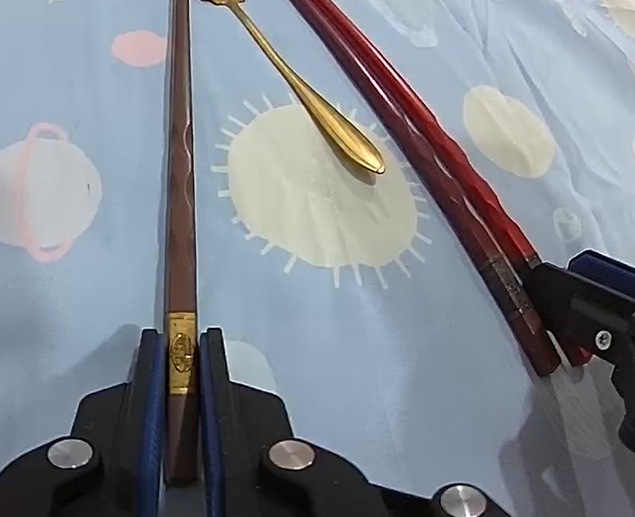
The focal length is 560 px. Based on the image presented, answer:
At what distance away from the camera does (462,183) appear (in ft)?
0.611

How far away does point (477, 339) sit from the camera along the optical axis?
159 millimetres

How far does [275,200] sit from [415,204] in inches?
1.87

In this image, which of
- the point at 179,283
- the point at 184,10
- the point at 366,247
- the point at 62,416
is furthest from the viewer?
the point at 184,10

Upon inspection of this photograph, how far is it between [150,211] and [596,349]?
5.17 inches

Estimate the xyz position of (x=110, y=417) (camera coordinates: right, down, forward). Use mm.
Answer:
(-34, 27, 87)

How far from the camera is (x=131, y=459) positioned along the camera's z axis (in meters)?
0.077

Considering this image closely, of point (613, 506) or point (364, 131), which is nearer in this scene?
point (613, 506)

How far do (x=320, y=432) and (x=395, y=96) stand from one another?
0.402 ft

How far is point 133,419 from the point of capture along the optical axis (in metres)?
0.086

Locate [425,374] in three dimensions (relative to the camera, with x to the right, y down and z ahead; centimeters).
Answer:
(3.0, 3.1, 14.7)

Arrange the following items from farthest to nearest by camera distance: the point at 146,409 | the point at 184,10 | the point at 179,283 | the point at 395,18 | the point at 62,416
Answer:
the point at 395,18 → the point at 184,10 → the point at 179,283 → the point at 62,416 → the point at 146,409

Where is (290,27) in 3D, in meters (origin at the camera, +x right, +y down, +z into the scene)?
(-0.008, -0.089, 0.205)

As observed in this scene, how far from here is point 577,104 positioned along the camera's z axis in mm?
249

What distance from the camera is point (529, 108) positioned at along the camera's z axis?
232mm

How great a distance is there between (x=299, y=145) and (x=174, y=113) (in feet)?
0.132

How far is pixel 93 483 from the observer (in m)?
0.071

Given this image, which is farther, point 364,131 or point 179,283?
point 364,131

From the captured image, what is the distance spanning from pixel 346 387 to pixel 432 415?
0.025 m

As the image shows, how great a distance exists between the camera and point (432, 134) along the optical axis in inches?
7.55

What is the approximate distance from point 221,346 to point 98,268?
0.040 m

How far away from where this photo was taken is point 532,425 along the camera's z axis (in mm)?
151
